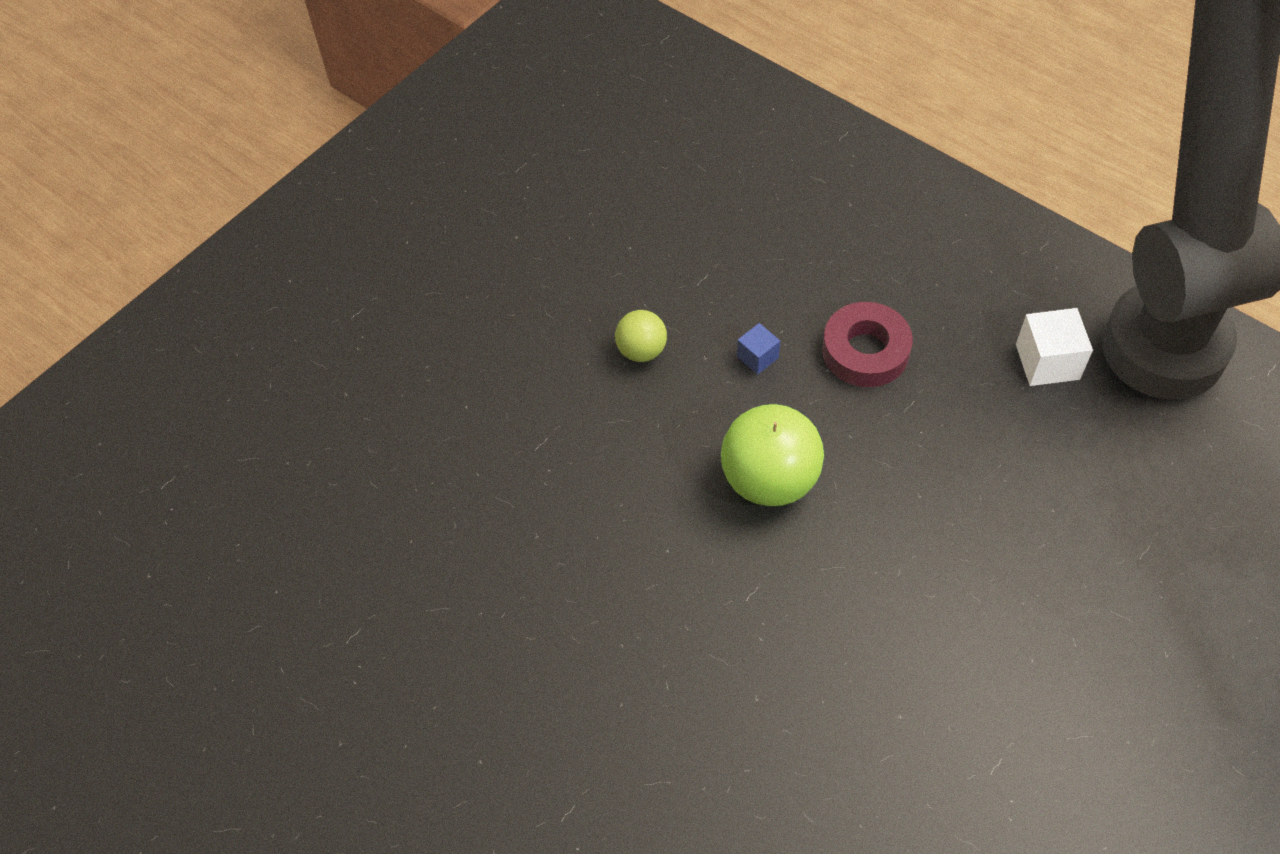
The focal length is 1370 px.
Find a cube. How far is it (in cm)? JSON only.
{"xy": [758, 348], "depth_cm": 104.5}
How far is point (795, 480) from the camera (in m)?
0.954
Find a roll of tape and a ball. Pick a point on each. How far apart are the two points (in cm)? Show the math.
Roll of tape: pixel (859, 362), depth: about 104.0 cm
Ball: pixel (640, 336), depth: about 103.9 cm
Gap across the image: about 16.7 cm
Depth gap = 104.0 - 103.9 = 0.1 cm
Straight-line distance = sqrt(gap across the image^2 + depth gap^2) = sqrt(16.7^2 + 0.1^2) = 16.7 cm
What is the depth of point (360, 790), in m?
0.898
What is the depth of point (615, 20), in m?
1.273
